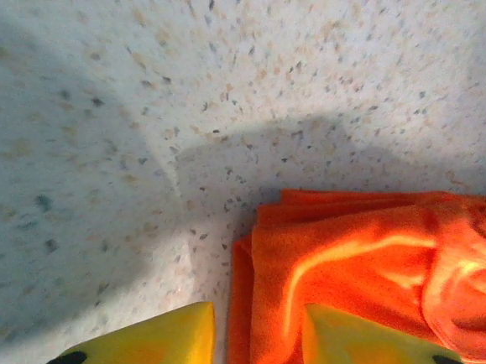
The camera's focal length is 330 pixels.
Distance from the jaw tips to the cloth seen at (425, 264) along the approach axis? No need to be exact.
~3 centimetres
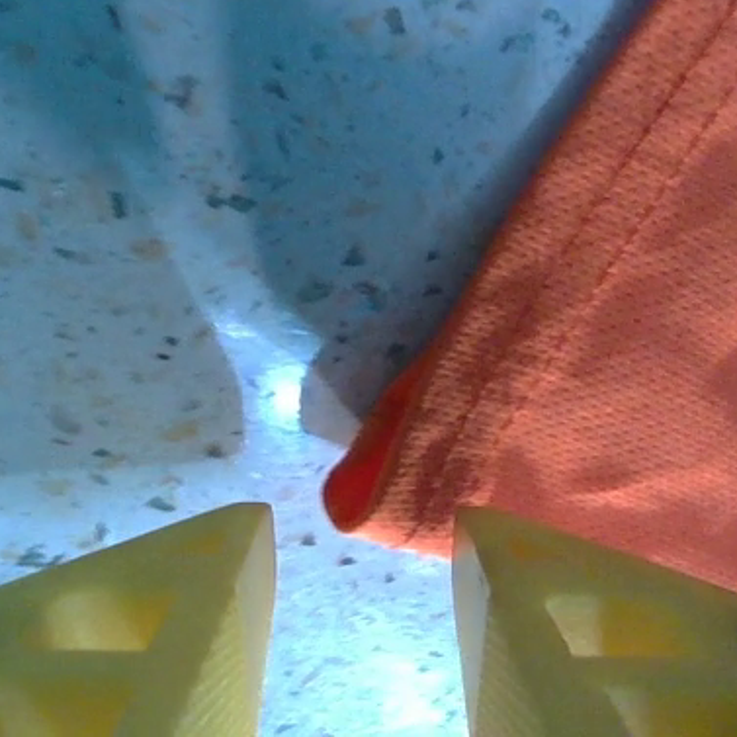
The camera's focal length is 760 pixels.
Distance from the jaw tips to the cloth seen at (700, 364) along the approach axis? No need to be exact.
~2 centimetres
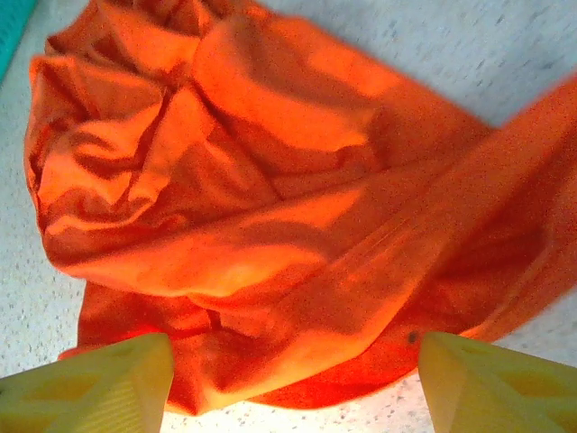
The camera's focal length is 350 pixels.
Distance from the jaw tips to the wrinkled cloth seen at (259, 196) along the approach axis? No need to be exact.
~16 centimetres
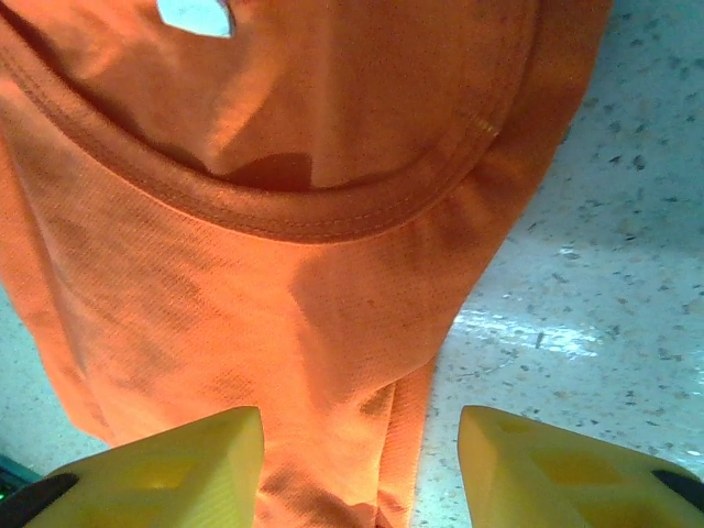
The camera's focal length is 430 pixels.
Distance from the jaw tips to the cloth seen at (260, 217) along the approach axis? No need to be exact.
~6 centimetres
